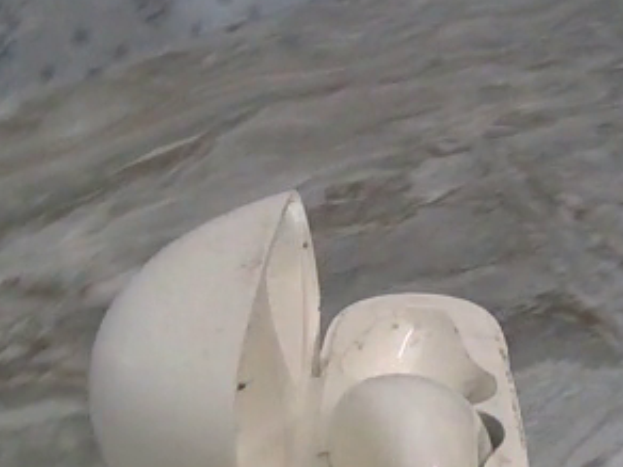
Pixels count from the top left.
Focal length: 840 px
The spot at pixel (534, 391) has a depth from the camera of 0.329 meters.
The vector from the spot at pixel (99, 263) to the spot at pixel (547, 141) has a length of 0.262 meters.
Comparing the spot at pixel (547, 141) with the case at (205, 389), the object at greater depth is the spot at pixel (547, 141).
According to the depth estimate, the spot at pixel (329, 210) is 0.434 meters from the camera.
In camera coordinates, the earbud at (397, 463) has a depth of 0.067 meters.
